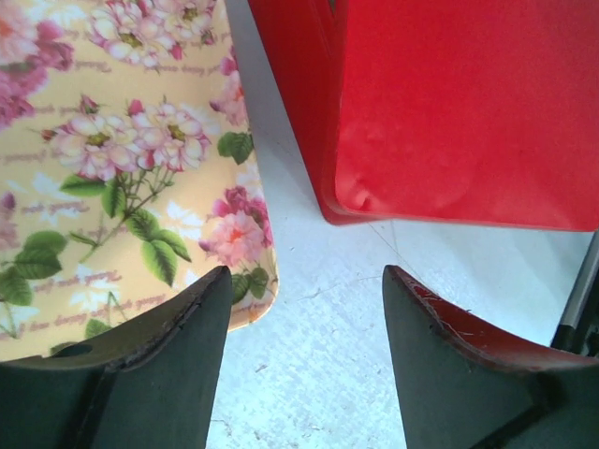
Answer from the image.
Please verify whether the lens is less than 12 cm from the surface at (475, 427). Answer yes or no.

Yes.

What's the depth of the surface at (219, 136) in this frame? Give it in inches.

It's roughly 9.0 in from the lens.

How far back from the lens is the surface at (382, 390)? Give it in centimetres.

Depth: 27.6 cm.

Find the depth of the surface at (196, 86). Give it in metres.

I'd estimate 0.225 m.

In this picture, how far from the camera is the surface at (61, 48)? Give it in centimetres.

The camera is 19.2 cm from the surface at (61, 48).

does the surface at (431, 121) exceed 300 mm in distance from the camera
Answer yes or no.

No.

